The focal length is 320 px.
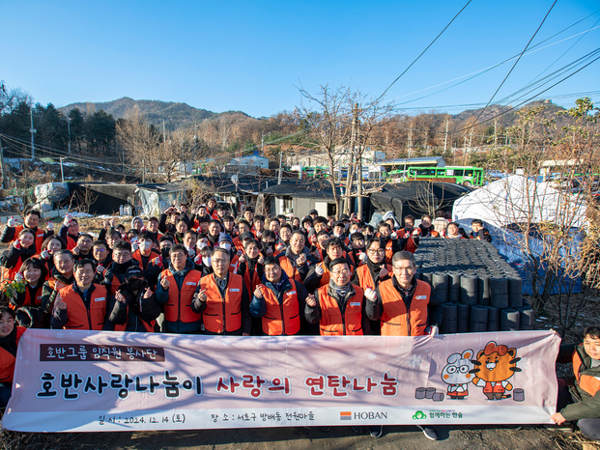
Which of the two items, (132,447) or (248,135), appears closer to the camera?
(132,447)

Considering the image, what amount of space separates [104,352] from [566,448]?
4649 millimetres

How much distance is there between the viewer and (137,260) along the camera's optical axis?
15.8ft

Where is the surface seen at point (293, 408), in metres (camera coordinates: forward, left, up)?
(3.25, 0.07, -1.85)

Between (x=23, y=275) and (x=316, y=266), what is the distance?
12.1ft

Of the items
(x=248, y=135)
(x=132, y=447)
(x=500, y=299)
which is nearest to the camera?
(x=132, y=447)

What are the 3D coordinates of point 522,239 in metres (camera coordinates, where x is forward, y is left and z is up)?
(6.50, -4.38, -0.29)

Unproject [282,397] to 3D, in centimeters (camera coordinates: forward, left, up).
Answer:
(326, 18, -174)

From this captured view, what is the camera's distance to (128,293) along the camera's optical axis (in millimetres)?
3547

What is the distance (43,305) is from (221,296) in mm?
2006

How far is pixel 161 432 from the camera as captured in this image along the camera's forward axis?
10.6 feet

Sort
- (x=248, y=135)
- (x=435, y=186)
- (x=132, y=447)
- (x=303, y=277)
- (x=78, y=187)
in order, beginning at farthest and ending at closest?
(x=248, y=135) → (x=78, y=187) → (x=435, y=186) → (x=303, y=277) → (x=132, y=447)

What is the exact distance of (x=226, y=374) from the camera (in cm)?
323

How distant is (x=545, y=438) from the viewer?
333cm

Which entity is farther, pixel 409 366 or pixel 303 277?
pixel 303 277

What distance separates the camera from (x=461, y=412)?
3349 millimetres

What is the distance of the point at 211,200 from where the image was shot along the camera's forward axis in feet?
32.1

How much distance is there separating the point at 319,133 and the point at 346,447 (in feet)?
31.3

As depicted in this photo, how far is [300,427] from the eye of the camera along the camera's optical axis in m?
3.40

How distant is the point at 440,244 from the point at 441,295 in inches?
78.4

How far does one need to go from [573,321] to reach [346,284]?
4.17m

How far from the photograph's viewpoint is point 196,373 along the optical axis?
3214mm
